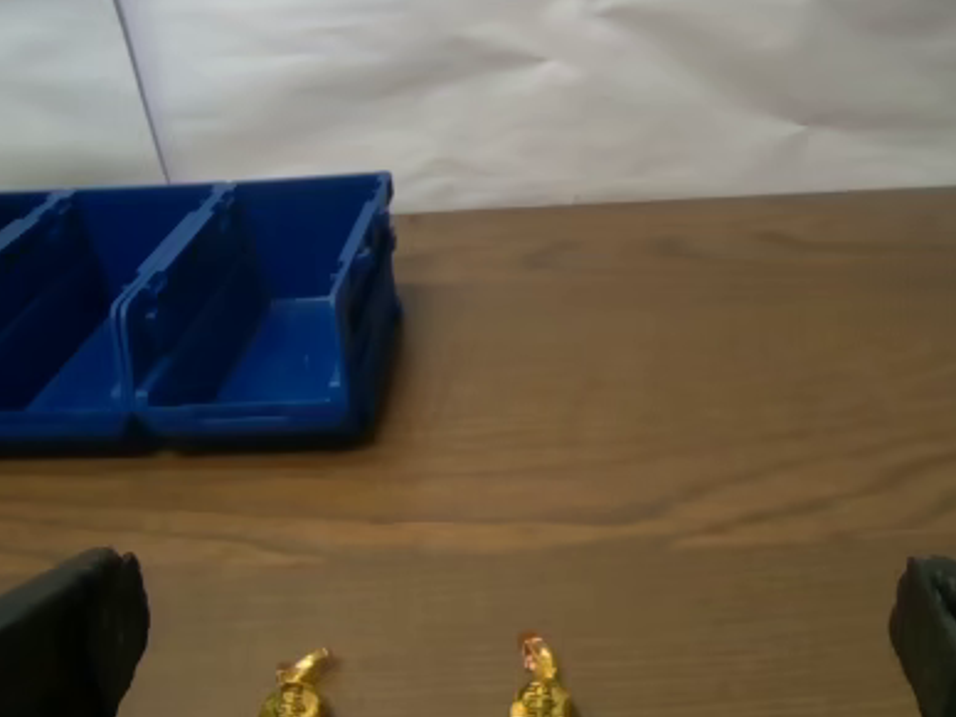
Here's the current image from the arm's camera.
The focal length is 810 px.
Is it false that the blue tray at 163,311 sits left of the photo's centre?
no
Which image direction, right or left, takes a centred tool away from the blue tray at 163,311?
right
